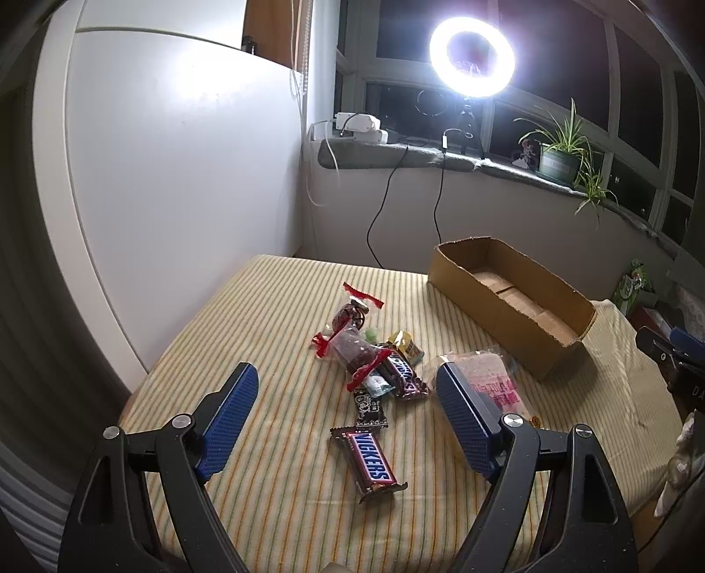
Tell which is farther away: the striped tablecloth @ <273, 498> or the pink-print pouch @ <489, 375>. The pink-print pouch
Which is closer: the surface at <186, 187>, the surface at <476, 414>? The surface at <476, 414>
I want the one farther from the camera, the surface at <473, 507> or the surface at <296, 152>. The surface at <296, 152>
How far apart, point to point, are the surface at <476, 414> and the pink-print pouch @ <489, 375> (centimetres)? Around 19 centimeters
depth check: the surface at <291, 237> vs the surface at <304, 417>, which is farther The surface at <291, 237>
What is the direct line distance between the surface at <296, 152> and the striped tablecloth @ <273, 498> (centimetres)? Around 70 centimeters
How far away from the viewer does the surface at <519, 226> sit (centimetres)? Around 64 centimeters
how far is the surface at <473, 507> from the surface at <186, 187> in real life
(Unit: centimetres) Around 46 centimeters
